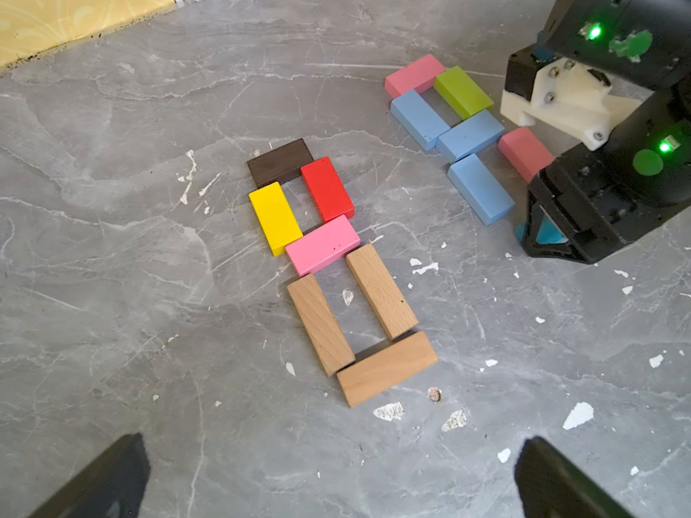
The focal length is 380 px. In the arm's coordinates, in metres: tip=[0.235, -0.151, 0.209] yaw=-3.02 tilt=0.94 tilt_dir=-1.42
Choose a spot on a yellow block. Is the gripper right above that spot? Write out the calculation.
Yellow block: at (275, 218)
Going straight down, the gripper lands at: (334, 450)
Offset right in the picture ≈ -0.051 m
Offset up in the picture ≈ 0.171 m
Picture right, in the arm's axes = (cos(yaw), sin(yaw)) = (cos(-3.02), sin(-3.02)) = (-0.993, -0.121)
Picture up, in the arm's axes = (-sin(yaw), cos(yaw)) = (0.121, -0.993)
Move = offset right * picture right + offset up * picture up = -0.051 * (-0.993, -0.121) + 0.171 * (0.121, -0.993) = (0.071, -0.164) m
Target = tip + move = (0.235, -0.151) + (0.071, -0.164) = (0.306, -0.315) m
Distance to move = sqrt(0.071^2 + (-0.164)^2) = 0.179 m
Lined up (within 0.02 m)? 0.179 >= 0.02, so no
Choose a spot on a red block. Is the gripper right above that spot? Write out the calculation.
Red block: at (326, 188)
Going straight down, the gripper lands at: (334, 450)
Offset right in the picture ≈ -0.005 m
Offset up in the picture ≈ 0.199 m
Picture right, in the arm's axes = (cos(yaw), sin(yaw)) = (cos(-3.02), sin(-3.02)) = (-0.993, -0.121)
Picture up, in the arm's axes = (-sin(yaw), cos(yaw)) = (0.121, -0.993)
Move = offset right * picture right + offset up * picture up = -0.005 * (-0.993, -0.121) + 0.199 * (0.121, -0.993) = (0.029, -0.197) m
Target = tip + move = (0.235, -0.151) + (0.029, -0.197) = (0.264, -0.348) m
Distance to move = sqrt(0.029^2 + (-0.197)^2) = 0.199 m
Lined up (within 0.02 m)? 0.199 >= 0.02, so no
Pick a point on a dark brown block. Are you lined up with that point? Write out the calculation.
Dark brown block: at (279, 162)
Going straight down, the gripper lands at: (334, 450)
Offset right in the picture ≈ -0.050 m
Offset up in the picture ≈ 0.229 m
Picture right, in the arm's axes = (cos(yaw), sin(yaw)) = (cos(-3.02), sin(-3.02)) = (-0.993, -0.121)
Picture up, in the arm's axes = (-sin(yaw), cos(yaw)) = (0.121, -0.993)
Move = offset right * picture right + offset up * picture up = -0.050 * (-0.993, -0.121) + 0.229 * (0.121, -0.993) = (0.077, -0.221) m
Target = tip + move = (0.235, -0.151) + (0.077, -0.221) = (0.312, -0.372) m
Distance to move = sqrt(0.077^2 + (-0.221)^2) = 0.234 m
Lined up (within 0.02 m)? 0.234 >= 0.02, so no
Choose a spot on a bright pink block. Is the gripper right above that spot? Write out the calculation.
Bright pink block: at (322, 245)
Going straight down, the gripper lands at: (334, 450)
Offset right in the picture ≈ -0.008 m
Offset up in the picture ≈ 0.145 m
Picture right, in the arm's axes = (cos(yaw), sin(yaw)) = (cos(-3.02), sin(-3.02)) = (-0.993, -0.121)
Picture up, in the arm's axes = (-sin(yaw), cos(yaw)) = (0.121, -0.993)
Move = offset right * picture right + offset up * picture up = -0.008 * (-0.993, -0.121) + 0.145 * (0.121, -0.993) = (0.025, -0.143) m
Target = tip + move = (0.235, -0.151) + (0.025, -0.143) = (0.260, -0.294) m
Distance to move = sqrt(0.025^2 + (-0.143)^2) = 0.145 m
Lined up (within 0.02 m)? 0.145 >= 0.02, so no
